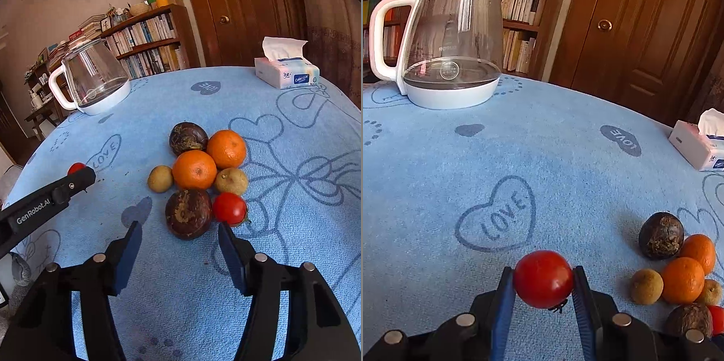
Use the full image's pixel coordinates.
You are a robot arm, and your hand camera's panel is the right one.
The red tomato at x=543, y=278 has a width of 3 cm.
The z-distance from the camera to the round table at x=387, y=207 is 16 cm.
